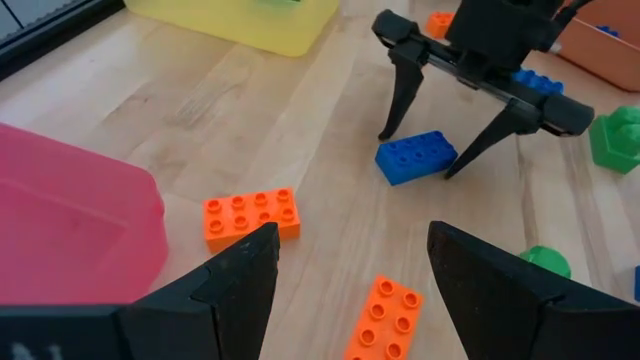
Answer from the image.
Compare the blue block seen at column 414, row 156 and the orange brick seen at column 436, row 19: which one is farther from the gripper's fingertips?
The orange brick.
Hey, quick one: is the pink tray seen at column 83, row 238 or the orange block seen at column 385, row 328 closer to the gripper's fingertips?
The orange block.
